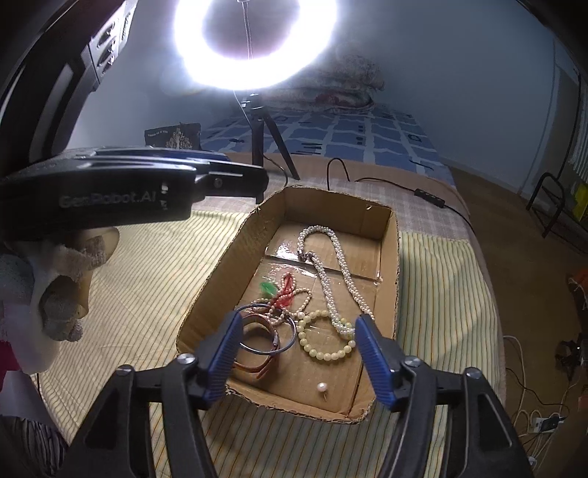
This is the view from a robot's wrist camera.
Need the closer of the open brown cardboard box near (389,257) and the small white pearl stud near (322,387) to the camera. Tell me briefly.
That would be the small white pearl stud.
Need the closer of the black tripod near (258,136) and the yellow striped cloth near (147,286) to the camera. Tell me briefly.
That would be the yellow striped cloth.
Need the closer of the surface at (185,173) and the surface at (353,308) to the camera. Tell me briefly.
That would be the surface at (185,173).
